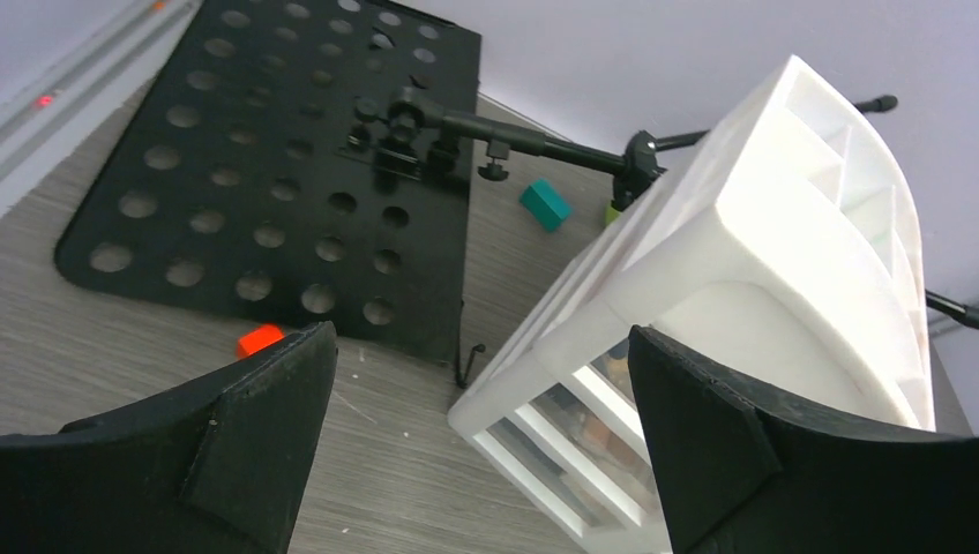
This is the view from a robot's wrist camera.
the black perforated plate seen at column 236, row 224 horizontal side vs hand - left
the teal block left/right of gripper - right
